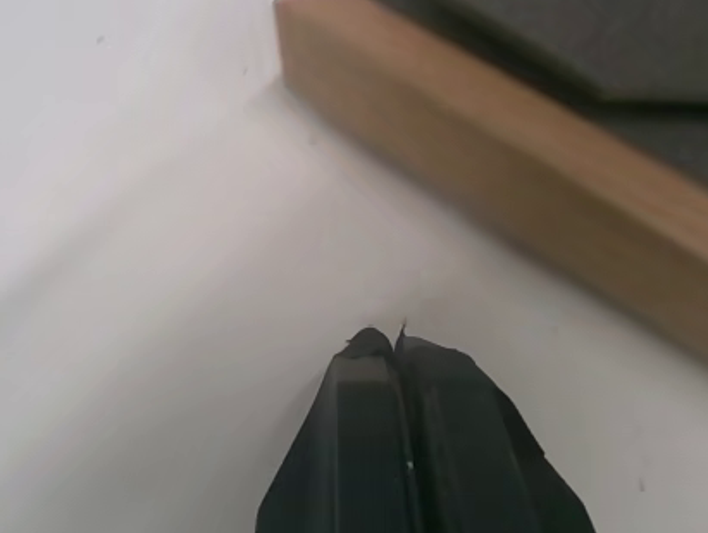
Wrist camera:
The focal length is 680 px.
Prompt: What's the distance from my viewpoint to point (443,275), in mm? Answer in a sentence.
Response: Point (443,275) sits 109 millimeters from the camera.

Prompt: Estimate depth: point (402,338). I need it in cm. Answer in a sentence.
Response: Along the camera's viewing axis, point (402,338) is 8 centimeters out.

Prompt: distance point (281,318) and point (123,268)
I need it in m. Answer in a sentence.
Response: A string stretched from point (281,318) to point (123,268) would measure 0.03 meters.

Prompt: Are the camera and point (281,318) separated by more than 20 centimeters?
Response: No.

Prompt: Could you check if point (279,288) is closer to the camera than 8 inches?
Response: Yes.

